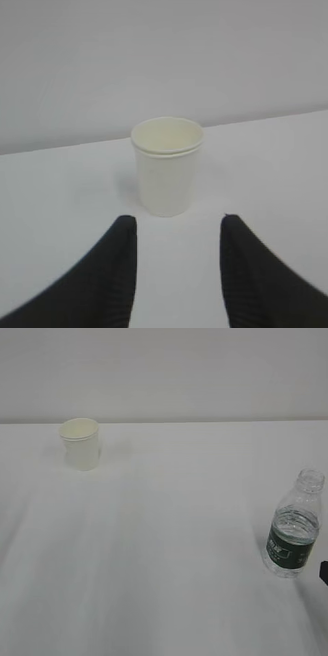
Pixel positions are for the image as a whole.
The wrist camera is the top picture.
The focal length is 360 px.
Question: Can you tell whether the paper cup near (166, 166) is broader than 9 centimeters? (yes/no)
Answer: no

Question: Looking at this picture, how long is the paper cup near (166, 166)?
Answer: 10.6 centimeters

